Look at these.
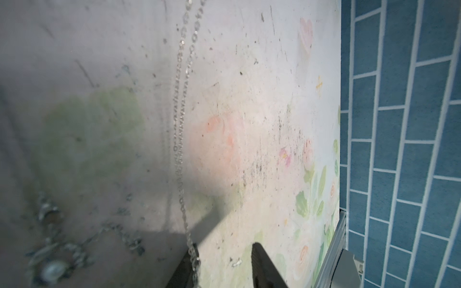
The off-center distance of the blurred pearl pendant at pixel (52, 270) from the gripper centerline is 59mm left.
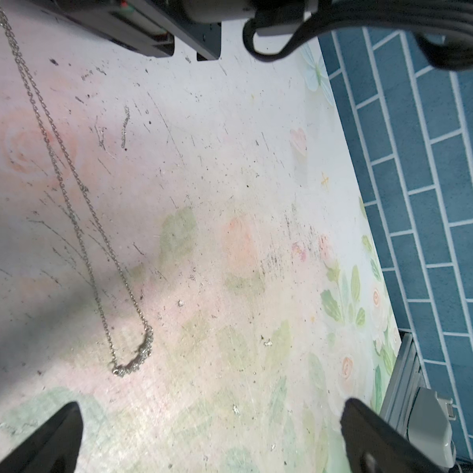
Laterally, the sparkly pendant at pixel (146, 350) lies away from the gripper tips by 39mm left.
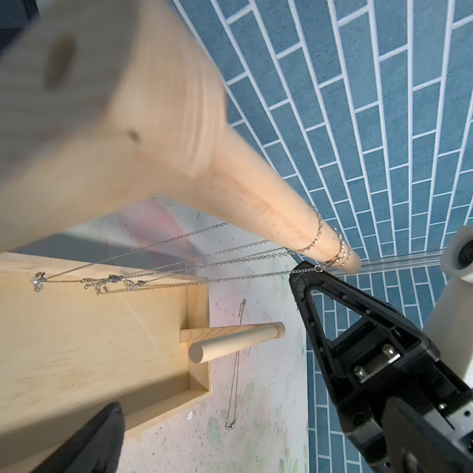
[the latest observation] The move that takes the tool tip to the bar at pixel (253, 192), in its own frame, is 0mm left, 71mm up and 2mm forward.
